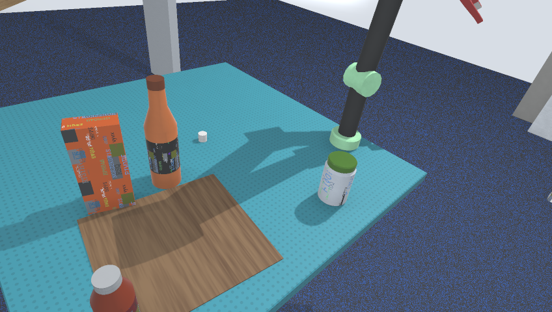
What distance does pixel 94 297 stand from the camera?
367mm

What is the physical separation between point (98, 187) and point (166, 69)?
2224 millimetres

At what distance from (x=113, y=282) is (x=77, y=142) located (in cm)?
25.0

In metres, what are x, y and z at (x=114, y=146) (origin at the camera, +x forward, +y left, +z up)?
(0.529, 0.268, 0.016)

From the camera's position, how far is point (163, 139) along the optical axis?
594mm

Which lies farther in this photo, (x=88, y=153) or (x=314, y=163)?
(x=314, y=163)

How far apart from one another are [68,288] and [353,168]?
513 millimetres

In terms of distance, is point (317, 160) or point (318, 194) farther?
point (317, 160)

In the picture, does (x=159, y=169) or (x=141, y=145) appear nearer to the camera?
(x=159, y=169)

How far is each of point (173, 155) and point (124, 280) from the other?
0.943 feet

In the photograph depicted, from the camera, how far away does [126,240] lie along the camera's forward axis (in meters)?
0.55

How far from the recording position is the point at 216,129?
869mm

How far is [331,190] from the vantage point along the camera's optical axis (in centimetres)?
65.1

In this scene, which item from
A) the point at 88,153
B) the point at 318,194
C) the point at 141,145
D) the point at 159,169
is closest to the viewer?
the point at 88,153

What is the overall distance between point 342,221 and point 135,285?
0.39 m

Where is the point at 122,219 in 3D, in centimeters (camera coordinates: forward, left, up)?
(58.6, 28.1, -11.6)

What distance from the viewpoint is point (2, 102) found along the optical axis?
2.15 meters

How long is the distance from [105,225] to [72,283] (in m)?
0.11

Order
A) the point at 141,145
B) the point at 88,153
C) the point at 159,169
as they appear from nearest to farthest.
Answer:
the point at 88,153, the point at 159,169, the point at 141,145

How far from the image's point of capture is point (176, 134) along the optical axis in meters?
0.61

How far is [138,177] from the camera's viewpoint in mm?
684

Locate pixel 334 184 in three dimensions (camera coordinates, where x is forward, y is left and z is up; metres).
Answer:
(0.639, -0.118, -0.057)

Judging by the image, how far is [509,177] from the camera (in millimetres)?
2117
